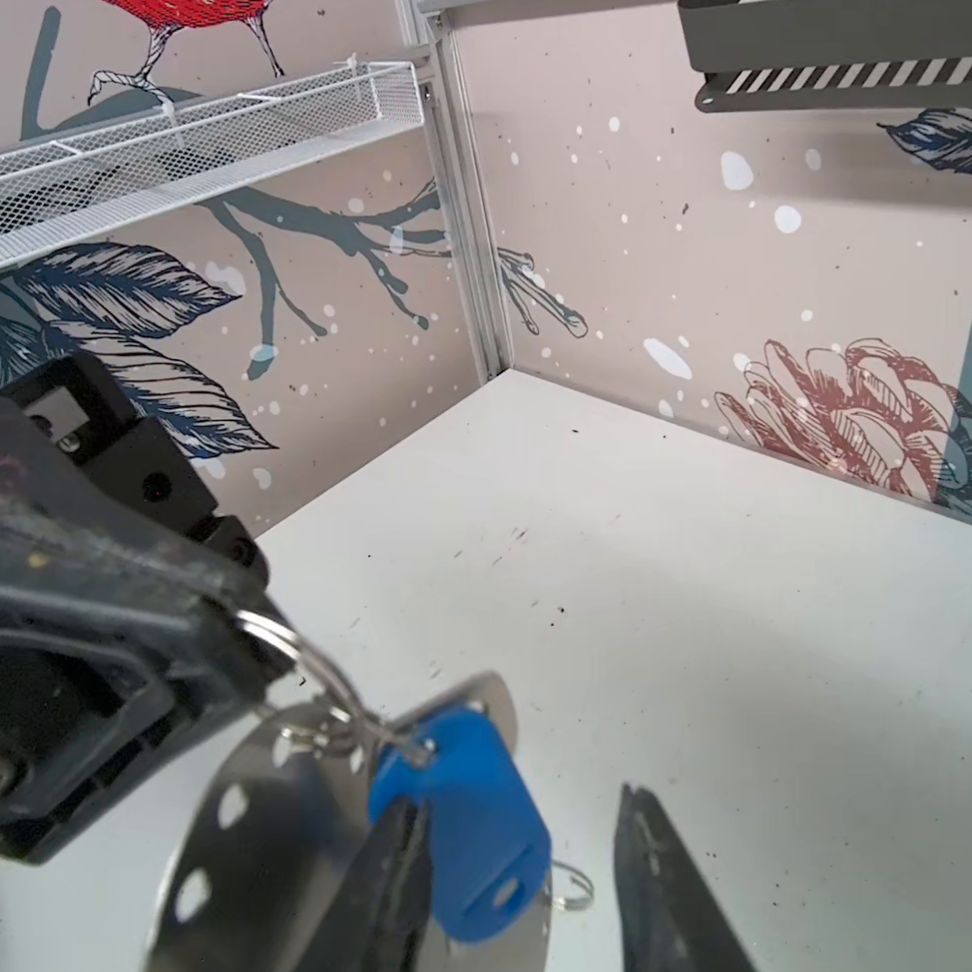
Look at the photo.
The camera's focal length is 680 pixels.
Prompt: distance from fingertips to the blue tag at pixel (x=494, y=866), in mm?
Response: 12

